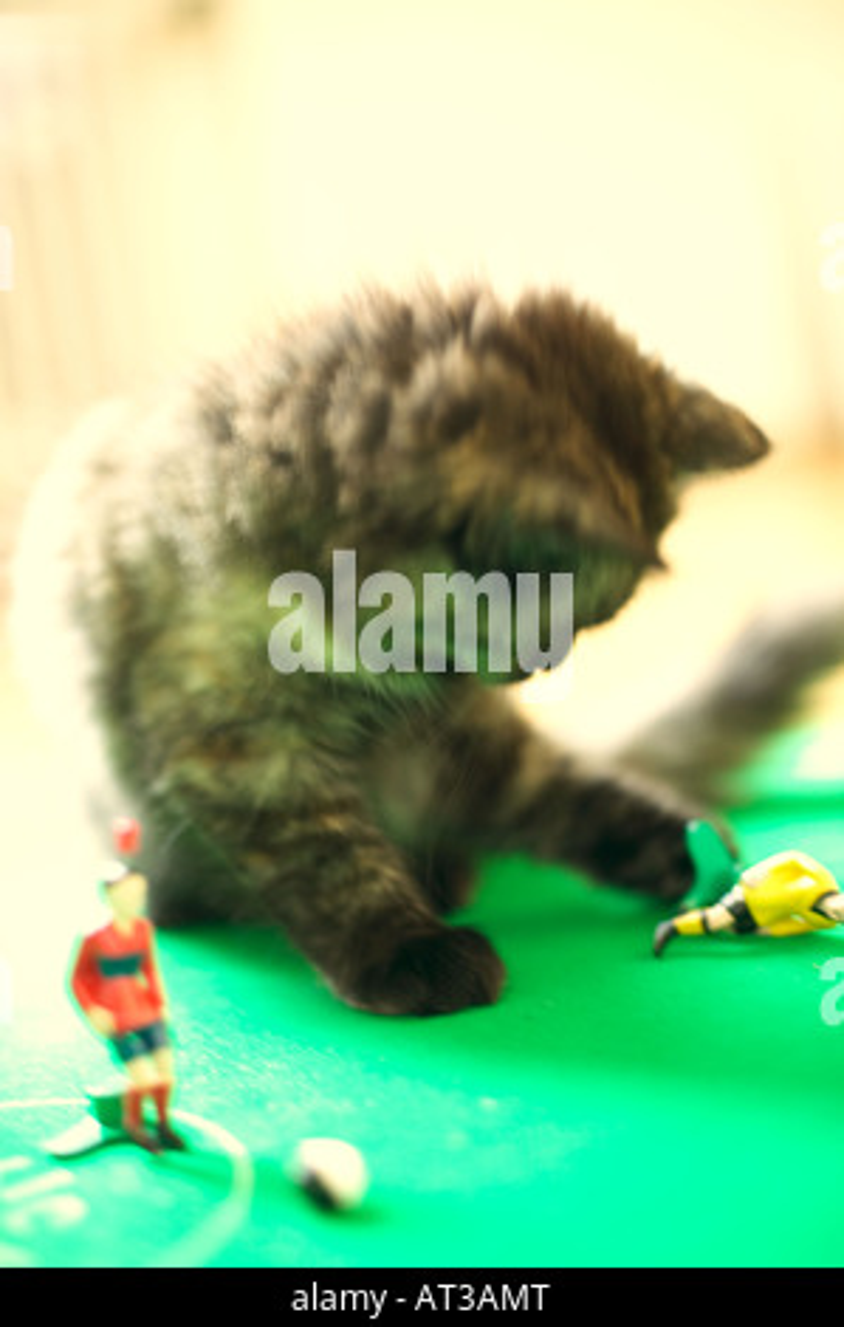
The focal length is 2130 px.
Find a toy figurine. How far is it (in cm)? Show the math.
Pixel: (131, 998)
Opposite edges: (117, 823), (148, 1150)
Apparent span = √((148 − 117)² + (1150 − 823)²) = 328 px
Real span ≈ 6.9 cm
Distance from the camera = focal length × real span / apparent span = 2130 × 6.9 / 328 = 44.8 cm
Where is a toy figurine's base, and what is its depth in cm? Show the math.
Pixel: (105, 1130)
Opposite edges: (43, 1144), (170, 1130)
Apparent span = √((170 − 43)² + (1144 − 1130)²) = 128 px
Real span ≈ 2.8 cm
Distance from the camera = focal length × real span / apparent span = 2130 × 2.8 / 128 = 46.6 cm
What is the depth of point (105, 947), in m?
0.448
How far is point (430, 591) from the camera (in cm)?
53.9
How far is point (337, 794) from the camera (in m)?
0.601
